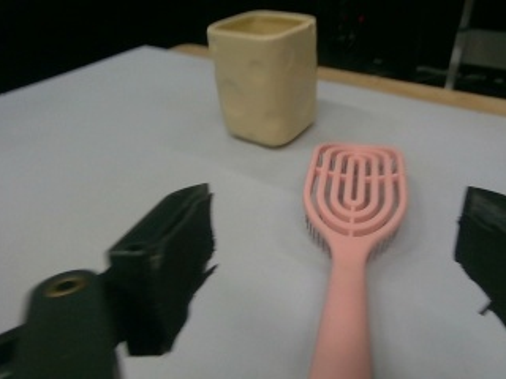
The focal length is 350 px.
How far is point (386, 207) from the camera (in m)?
0.232
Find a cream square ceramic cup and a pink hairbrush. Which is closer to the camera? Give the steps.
Cream square ceramic cup: at (264, 40), depth ≈ 28.0 cm
Pink hairbrush: at (354, 193), depth ≈ 25.2 cm
Depths: 25.2 < 28.0
Closer to the camera: pink hairbrush
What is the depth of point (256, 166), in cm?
32.9
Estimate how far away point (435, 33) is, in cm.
156.6
